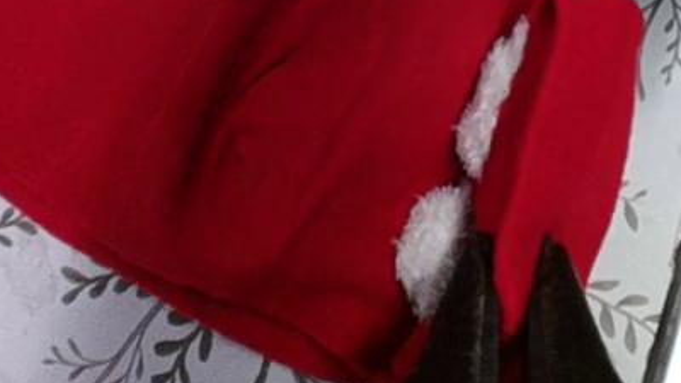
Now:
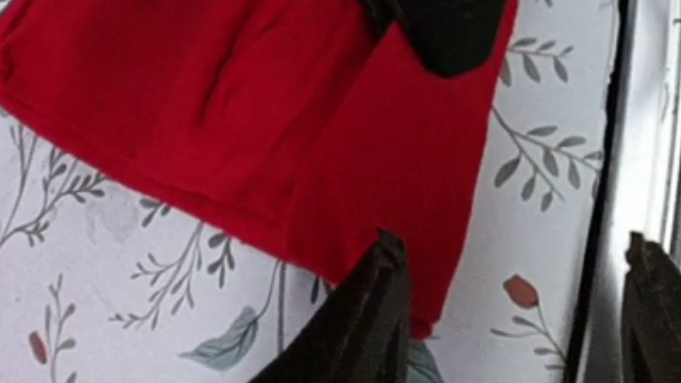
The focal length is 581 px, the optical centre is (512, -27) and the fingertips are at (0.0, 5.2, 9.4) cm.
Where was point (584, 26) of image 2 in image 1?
[661, 168]
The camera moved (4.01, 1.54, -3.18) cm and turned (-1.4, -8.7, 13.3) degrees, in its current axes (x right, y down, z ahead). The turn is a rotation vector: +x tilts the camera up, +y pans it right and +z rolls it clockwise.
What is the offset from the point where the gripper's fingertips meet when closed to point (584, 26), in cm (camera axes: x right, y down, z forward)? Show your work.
Match in image 1: (661, 168)
Lens distortion: noticeable, but triangulation still works here
With the camera's turn undone = (661, 168) rotated by (1.4, 8.7, -13.3) degrees = (800, 111)
Parallax in x = 800 - 584 = 216 px
Pixels from centre = 800 - 512 = 288 px
Depth = (focal length × move right - pixels from centre × move ahead) / parallax = (581 × 4.01 - 288 × (-3.18)) / 216 = (2329.81 - (-915.84)) / 216 = 3245.65 / 216 = 15.0 cm
Right of the camera = (x - centre x) × depth / focal length = (584 - 512) × 15.0 / 581 = 1.9 cm
Down from the camera = (y - centre y) × depth / focal length = (26 - (-27)) × 15.0 / 581 = 1.4 cm
Offset = (right, down, depth) - fingertips = (1.9, 1.4, 15.0) - (0.0, 5.2, 9.4) = (1.9, -3.8, 5.6) cm
If I closed now, would that point be between the fingertips? no
